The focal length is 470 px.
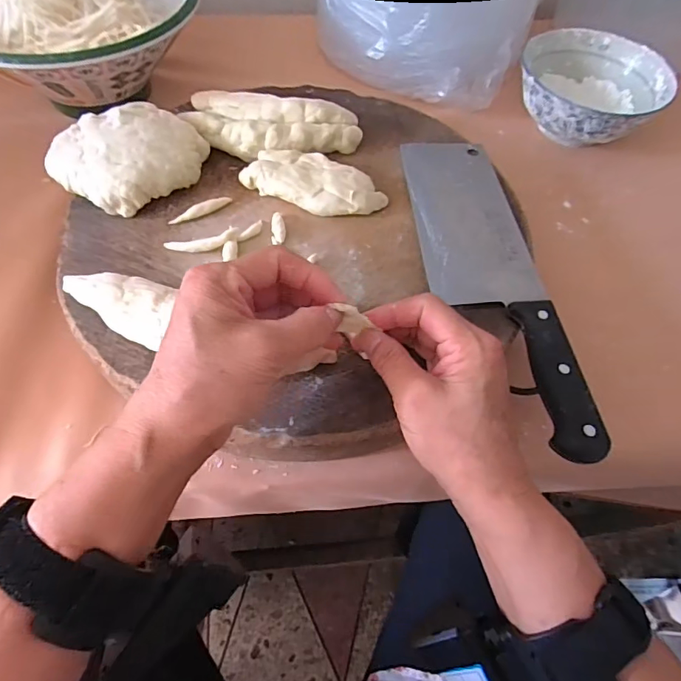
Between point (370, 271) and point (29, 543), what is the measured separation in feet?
0.85

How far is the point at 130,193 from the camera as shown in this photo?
347mm

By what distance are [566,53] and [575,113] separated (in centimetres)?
12.8

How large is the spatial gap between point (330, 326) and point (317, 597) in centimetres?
82.4

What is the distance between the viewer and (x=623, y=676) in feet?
0.68

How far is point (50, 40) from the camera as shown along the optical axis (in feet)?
1.32

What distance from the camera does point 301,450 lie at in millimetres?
288

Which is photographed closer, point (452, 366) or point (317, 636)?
point (452, 366)

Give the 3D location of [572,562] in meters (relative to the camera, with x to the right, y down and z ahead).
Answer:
(0.109, 0.105, 0.220)

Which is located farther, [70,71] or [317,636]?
[317,636]

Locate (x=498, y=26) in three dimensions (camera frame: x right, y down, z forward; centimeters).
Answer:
(16.4, -32.5, 49.2)

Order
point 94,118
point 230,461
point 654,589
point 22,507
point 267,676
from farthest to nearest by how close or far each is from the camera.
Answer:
point 654,589, point 267,676, point 94,118, point 230,461, point 22,507

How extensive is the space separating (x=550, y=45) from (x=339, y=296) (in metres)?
0.45

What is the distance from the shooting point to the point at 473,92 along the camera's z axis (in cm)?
51.2

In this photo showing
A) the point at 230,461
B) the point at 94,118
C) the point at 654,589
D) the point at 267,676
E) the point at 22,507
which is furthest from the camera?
the point at 654,589

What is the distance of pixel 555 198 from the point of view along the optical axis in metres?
0.46

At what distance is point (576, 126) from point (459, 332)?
13.30 inches

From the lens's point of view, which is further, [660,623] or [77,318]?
[660,623]

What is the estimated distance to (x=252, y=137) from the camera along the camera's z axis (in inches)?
15.30

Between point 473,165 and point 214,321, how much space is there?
302 mm

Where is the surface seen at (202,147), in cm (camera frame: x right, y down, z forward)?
(-11.4, -16.0, 39.0)

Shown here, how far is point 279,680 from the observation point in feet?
2.69

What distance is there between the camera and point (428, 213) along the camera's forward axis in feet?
1.23
